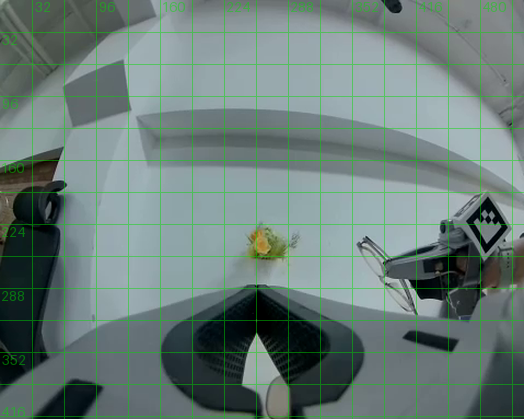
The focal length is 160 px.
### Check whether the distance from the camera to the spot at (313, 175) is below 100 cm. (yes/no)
Yes.

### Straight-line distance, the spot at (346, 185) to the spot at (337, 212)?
12.6 cm.

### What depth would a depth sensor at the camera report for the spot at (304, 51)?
61.9 cm.

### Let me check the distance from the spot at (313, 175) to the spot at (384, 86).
62.8 cm.

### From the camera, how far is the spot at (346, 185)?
65.4 cm.

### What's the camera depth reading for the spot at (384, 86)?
60.2 cm.

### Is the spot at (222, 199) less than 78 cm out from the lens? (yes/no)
Yes.

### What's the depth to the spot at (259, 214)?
61.0 cm.

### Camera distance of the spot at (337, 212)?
62.8 cm.

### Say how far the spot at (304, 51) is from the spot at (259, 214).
84.7 cm.

